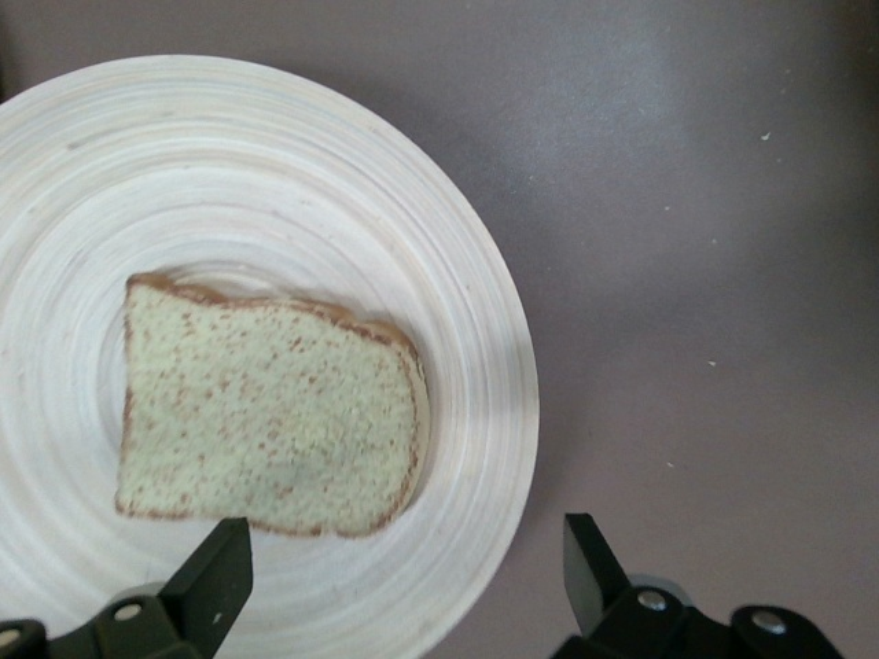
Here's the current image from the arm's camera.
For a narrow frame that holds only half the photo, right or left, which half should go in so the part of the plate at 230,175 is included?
left
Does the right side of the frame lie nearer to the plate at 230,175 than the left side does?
no
